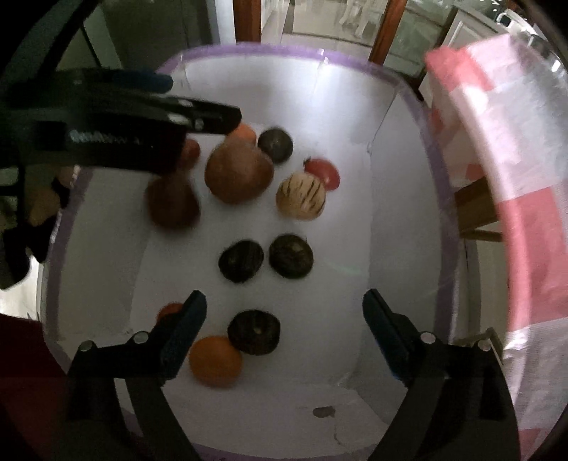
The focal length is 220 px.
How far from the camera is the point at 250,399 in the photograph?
0.144 m

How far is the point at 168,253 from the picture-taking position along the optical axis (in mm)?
215

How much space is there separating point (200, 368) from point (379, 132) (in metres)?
0.323

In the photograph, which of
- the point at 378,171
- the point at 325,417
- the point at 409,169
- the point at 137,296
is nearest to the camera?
the point at 325,417

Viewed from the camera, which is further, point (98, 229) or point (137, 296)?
point (137, 296)

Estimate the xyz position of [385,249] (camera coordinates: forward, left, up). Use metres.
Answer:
(0.193, -0.095, -0.014)

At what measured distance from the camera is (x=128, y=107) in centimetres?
6.2

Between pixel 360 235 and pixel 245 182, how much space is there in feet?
0.433

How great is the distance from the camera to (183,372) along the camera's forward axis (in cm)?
15.8

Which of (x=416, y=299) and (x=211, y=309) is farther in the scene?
(x=211, y=309)

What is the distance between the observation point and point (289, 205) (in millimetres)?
209

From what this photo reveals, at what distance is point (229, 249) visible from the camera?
0.664 ft

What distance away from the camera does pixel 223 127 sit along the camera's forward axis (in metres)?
0.119

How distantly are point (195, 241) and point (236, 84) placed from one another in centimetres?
19.3

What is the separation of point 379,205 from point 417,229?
8.0 centimetres

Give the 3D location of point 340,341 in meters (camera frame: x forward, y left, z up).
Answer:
(0.194, -0.055, -0.105)

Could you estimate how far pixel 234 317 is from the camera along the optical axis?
0.653 feet

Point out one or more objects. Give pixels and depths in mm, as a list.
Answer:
- orange [216,361]: 159 mm
- box [401,85]: 166 mm
